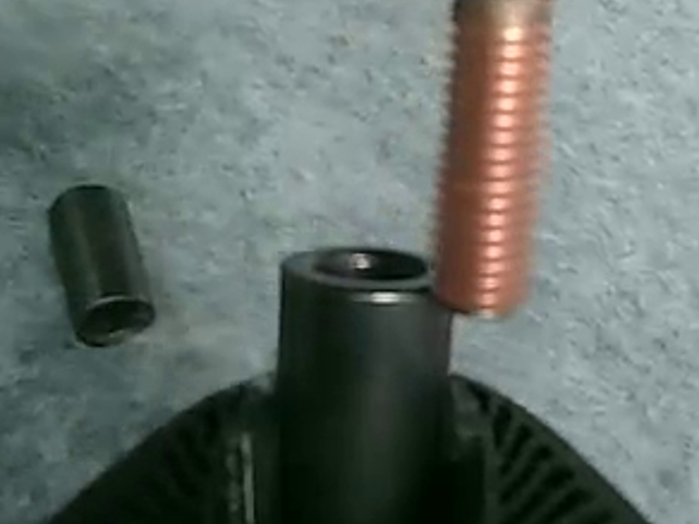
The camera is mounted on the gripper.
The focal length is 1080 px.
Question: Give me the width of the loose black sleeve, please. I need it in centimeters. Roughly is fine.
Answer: Best guess: 2 cm.

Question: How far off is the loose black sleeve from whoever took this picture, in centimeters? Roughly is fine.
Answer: 23 cm, roughly.

